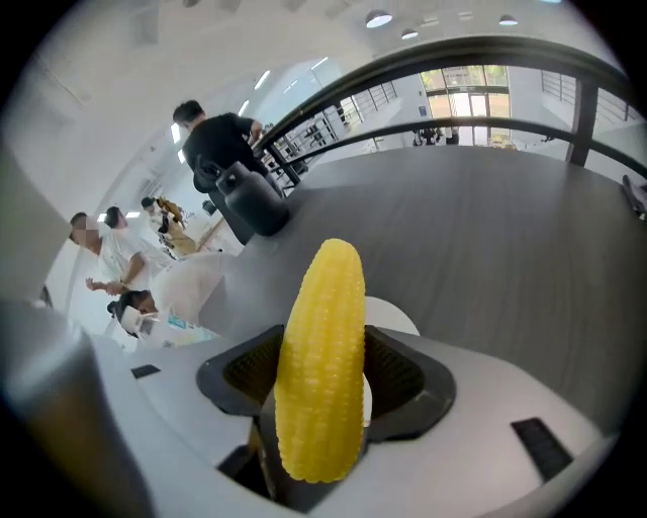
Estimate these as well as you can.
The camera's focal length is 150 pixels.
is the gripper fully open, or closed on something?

closed on something

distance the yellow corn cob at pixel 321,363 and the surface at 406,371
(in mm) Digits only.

48

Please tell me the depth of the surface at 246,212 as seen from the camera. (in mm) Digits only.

401

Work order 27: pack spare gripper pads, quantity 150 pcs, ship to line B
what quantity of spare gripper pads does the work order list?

The work order lists 150 pcs of spare gripper pads.

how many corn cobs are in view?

just one

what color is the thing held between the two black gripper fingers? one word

Yellow

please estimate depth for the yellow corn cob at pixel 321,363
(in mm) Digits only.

81

